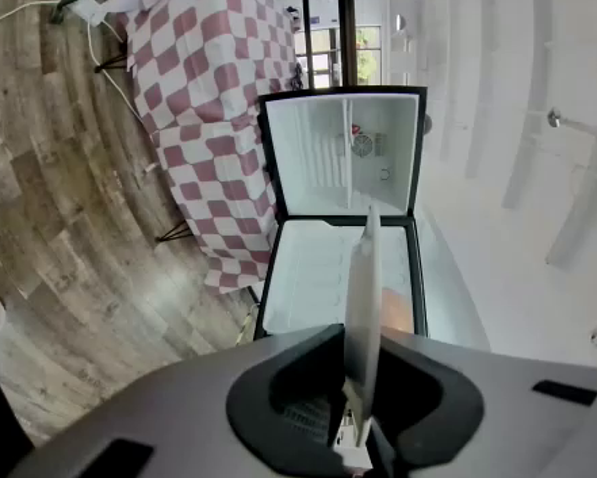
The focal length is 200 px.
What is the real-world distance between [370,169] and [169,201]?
104.5 cm

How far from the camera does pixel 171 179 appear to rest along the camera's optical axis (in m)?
0.66

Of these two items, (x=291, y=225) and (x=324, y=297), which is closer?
(x=324, y=297)

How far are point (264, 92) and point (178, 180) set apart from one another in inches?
15.95

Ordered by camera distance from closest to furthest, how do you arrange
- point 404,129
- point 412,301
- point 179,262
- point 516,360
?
point 516,360
point 412,301
point 404,129
point 179,262

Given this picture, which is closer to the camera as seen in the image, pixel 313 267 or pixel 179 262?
pixel 313 267

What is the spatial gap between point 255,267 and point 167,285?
0.70 meters

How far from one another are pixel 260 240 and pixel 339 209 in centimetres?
29.0

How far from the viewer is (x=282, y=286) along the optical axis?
0.57 m

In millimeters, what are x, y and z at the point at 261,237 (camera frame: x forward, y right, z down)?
(697, -123, -4)

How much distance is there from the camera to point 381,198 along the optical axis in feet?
2.29

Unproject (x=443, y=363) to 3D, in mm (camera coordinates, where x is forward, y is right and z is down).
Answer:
(56, 50, 47)

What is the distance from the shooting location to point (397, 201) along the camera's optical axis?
665mm

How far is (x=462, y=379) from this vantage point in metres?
0.04

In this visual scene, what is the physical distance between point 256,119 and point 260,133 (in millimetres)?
43

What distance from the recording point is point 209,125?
1.650ft

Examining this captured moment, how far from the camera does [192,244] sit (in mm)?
1317

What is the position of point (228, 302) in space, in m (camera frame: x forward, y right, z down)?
(1.665, -0.583, 0.515)

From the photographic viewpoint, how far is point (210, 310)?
147.6 cm

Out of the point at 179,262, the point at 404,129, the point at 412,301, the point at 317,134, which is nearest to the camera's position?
the point at 412,301

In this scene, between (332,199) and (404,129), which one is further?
(332,199)

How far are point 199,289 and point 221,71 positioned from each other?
4.276 feet

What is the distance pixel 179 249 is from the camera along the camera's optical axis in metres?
1.22
